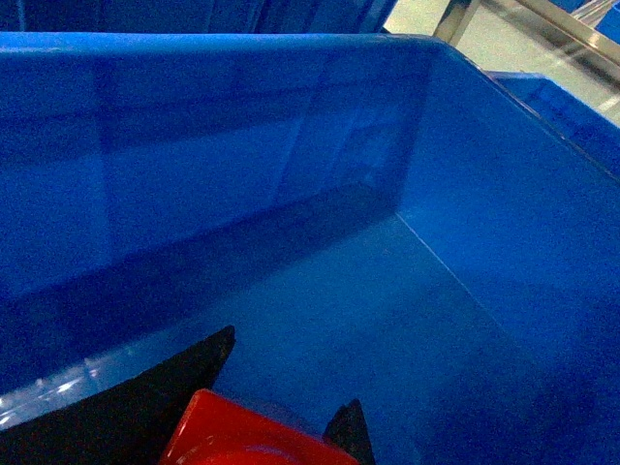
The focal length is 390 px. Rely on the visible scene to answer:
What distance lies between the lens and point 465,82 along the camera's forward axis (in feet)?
1.074

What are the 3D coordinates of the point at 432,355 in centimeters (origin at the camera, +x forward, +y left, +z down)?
(32.8, -9.8, 9.5)

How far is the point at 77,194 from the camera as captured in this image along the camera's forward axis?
7.70 inches

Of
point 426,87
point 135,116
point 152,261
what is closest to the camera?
point 135,116

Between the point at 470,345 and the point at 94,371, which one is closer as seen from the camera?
the point at 94,371

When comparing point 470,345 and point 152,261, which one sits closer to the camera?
point 152,261

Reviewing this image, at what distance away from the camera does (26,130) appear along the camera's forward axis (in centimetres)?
15.2

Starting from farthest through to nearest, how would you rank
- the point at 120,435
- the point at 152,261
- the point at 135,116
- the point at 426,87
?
the point at 426,87 → the point at 152,261 → the point at 135,116 → the point at 120,435

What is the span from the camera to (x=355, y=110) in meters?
0.310

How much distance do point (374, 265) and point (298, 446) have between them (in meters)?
0.291

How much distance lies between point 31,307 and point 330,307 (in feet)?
0.635

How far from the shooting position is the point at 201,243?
0.291 meters

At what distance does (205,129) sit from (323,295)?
15.8 centimetres

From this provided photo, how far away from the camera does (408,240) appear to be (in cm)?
37.4

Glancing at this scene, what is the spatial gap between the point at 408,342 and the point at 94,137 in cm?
26.5

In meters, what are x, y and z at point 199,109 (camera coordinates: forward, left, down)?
(0.200, 0.060, -0.068)

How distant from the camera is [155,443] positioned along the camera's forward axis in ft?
0.213

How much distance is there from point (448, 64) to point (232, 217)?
22.6 centimetres

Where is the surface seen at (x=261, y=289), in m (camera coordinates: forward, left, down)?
(0.286, 0.041, 0.035)

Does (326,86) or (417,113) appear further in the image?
(417,113)

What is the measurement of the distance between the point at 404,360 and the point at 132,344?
20.0 centimetres

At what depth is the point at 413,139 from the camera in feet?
1.231

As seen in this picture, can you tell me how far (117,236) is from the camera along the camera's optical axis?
24.2 cm
